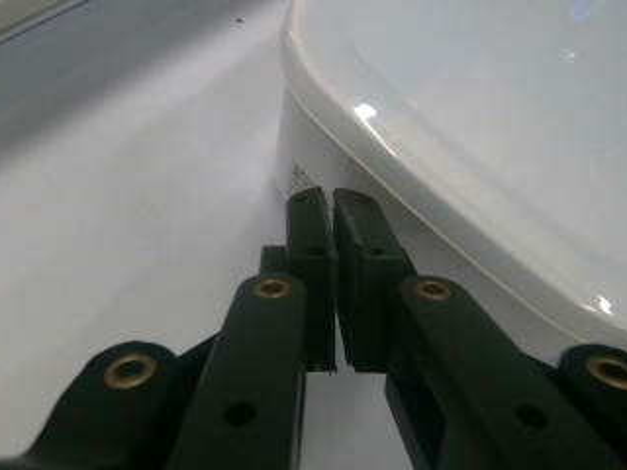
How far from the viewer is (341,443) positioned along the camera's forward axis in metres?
0.12

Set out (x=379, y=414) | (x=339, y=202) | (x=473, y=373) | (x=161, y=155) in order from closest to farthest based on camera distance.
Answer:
(x=473, y=373) → (x=339, y=202) → (x=379, y=414) → (x=161, y=155)

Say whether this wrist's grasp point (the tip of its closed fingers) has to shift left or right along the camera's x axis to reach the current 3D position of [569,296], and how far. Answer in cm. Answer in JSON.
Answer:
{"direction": "right", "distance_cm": 4.1}

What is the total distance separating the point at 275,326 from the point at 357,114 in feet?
0.15

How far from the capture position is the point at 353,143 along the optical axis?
0.296ft

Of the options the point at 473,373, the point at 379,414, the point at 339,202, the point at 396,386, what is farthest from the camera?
the point at 379,414

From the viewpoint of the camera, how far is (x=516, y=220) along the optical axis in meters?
0.09

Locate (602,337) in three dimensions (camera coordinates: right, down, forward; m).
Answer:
(0.055, 0.019, 0.082)

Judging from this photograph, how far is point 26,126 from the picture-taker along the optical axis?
142 mm

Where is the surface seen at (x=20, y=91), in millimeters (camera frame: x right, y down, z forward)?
(-105, -51, 147)

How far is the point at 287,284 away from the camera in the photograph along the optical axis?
77mm

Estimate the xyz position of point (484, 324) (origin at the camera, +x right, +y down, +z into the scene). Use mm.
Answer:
(27, 14, 68)

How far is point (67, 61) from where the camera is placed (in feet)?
0.51

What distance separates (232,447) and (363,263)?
4.3 cm

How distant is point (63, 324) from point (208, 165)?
0.07 m

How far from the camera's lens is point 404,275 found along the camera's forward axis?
82 mm

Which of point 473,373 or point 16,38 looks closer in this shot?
point 473,373

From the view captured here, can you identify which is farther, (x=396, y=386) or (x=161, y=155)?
(x=161, y=155)

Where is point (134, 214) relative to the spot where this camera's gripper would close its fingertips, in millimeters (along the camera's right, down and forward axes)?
(-65, -9, 25)

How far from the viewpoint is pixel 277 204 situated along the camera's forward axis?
149 millimetres

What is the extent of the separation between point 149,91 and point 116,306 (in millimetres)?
83

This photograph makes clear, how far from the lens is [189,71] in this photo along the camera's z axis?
6.52 inches

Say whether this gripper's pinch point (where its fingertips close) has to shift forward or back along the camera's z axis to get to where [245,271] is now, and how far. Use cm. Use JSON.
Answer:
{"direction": "forward", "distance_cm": 2.5}

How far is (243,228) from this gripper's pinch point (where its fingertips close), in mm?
43

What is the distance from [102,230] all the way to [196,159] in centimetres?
4.0

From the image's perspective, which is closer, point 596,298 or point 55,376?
point 596,298

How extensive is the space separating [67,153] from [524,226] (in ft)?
0.46
